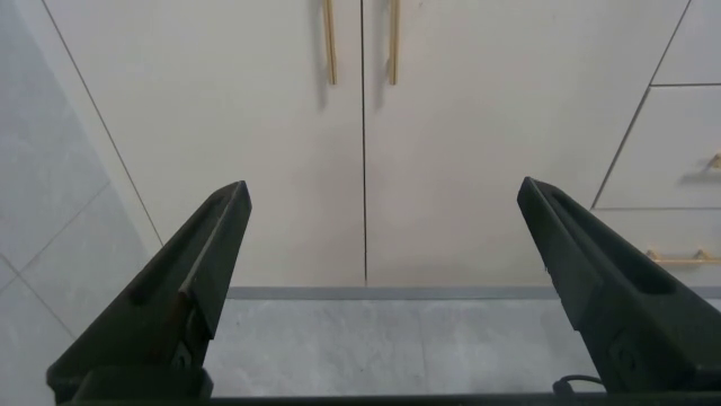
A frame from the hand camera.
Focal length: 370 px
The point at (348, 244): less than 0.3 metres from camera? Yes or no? no
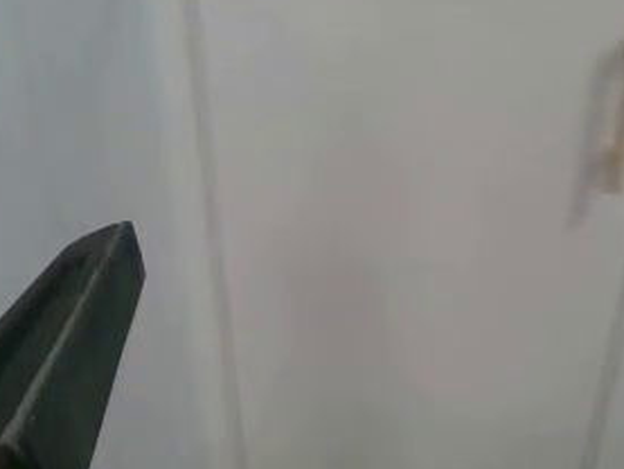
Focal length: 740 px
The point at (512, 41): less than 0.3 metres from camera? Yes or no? no
